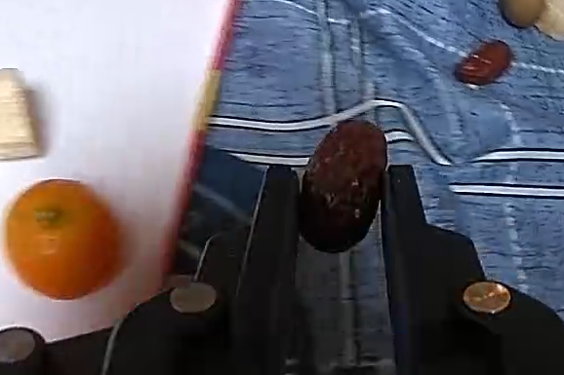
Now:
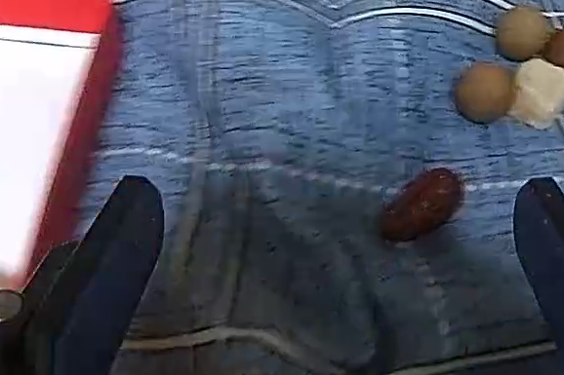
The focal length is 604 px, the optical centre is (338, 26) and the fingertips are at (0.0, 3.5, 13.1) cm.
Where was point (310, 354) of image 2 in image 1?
[427, 133]
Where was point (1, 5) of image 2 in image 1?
out of view
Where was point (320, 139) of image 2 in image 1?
[420, 5]
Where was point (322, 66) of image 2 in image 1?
out of view
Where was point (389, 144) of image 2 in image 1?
[463, 21]
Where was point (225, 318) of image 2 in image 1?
[360, 108]
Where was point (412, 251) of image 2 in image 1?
[479, 90]
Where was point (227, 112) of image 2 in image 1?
out of view
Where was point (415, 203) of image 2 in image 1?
[483, 60]
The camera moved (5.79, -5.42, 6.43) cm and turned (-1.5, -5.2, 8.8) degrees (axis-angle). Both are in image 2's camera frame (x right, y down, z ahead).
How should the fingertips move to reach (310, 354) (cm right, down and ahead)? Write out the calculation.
Same point in image 1: (427, 133)
Lens distortion: too large to triangulate
Depth ≈ 12.9 cm
Right of the camera ≈ -0.7 cm
Down from the camera ≈ 7.8 cm
Offset = (right, down, depth) - fingertips = (-0.7, 7.8, 12.9) - (0.0, 3.5, 13.1) = (-0.7, 4.3, -0.2) cm
Between the fingers? no
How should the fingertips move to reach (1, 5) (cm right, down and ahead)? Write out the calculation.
Same point in image 1: out of view, so can't triangulate
Depth ≈ 20.0 cm
Right of the camera ≈ -12.6 cm
Down from the camera ≈ -0.8 cm
Offset = (right, down, depth) - fingertips = (-12.6, -0.8, 20.0) - (0.0, 3.5, 13.1) = (-12.6, -4.3, 6.9) cm
Between the fingers? no
